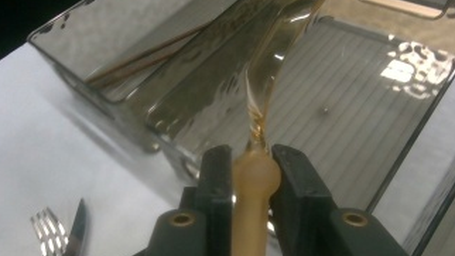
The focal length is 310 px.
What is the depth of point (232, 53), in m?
0.258
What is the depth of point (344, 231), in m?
0.063
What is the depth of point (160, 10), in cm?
39.3
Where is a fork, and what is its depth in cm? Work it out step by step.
Position in the image: (48, 228)
Opposite edges: (40, 240), (64, 231)
Apparent span = √((64 - 40)² + (240 - 231)²) = 26 px
True span ≈ 2.2 cm
Depth = focal length · true span / apparent span = 310 · 2.2 / 26 = 26.2 cm
